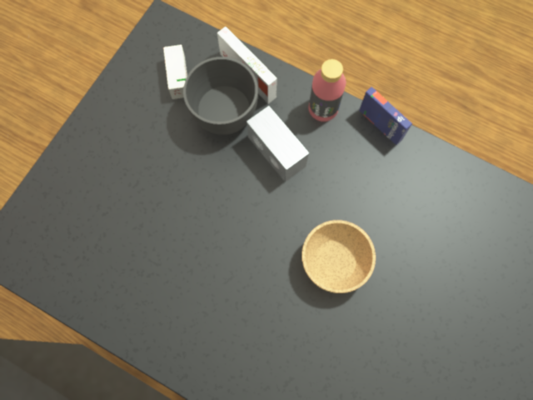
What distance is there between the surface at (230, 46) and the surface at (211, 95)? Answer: 87 mm.
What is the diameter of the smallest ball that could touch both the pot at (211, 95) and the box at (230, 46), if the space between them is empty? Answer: 6 mm.
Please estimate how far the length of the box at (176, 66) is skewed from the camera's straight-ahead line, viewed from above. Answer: 9 deg.
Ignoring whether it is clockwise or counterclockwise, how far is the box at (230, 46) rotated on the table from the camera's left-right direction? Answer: 49 deg.
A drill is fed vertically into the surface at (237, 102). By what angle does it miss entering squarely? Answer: 0 deg.
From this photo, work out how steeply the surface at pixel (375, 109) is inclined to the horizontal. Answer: 90 deg.
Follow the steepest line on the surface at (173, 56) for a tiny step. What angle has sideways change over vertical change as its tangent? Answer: 90 deg.
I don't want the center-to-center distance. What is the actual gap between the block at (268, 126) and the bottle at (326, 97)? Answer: 63 mm.
